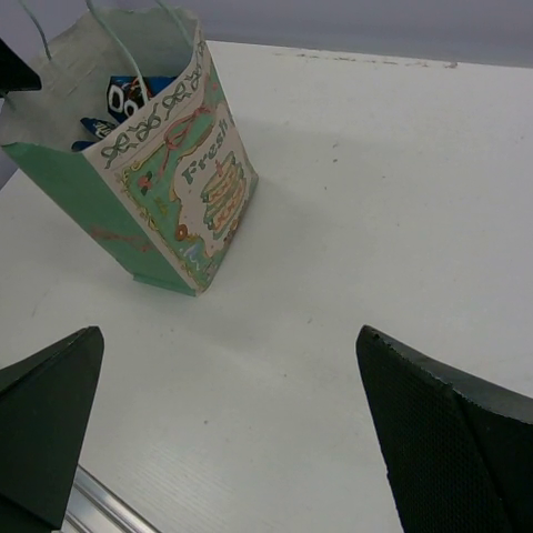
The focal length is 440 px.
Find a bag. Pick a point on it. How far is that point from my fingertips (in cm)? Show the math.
Where the fingertips would meet: pixel (226, 326), depth ~ 14.9 cm
Bag: pixel (167, 179), depth ~ 42.0 cm
Ahead = object depth - fingertip depth = 42.0 - 14.9 = 27.1 cm
Right of the fingertips ~ -6.0 cm
Down from the fingertips ~ -10.8 cm
Straight-line distance = sqrt(ahead**2 + right**2 + down**2) = sqrt(27.1**2 + (-6.0)**2 + (-10.8)**2) = 29.8 cm
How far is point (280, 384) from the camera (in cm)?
47.3
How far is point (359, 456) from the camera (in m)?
0.42
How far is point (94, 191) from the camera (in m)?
0.39
